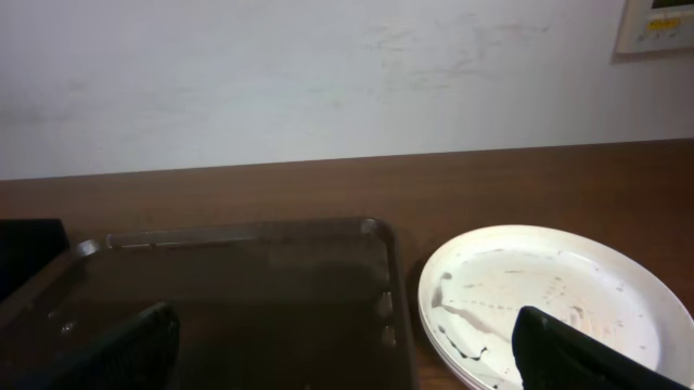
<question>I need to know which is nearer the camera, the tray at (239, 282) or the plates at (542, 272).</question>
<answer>plates</answer>
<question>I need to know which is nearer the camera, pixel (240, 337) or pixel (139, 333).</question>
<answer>pixel (139, 333)</answer>
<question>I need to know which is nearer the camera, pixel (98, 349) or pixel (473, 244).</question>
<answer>pixel (98, 349)</answer>
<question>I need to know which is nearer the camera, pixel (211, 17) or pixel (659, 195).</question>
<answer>pixel (659, 195)</answer>
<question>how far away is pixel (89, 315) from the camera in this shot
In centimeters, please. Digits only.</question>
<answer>34.8</answer>
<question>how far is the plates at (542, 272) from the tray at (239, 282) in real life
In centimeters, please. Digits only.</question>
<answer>29.7</answer>
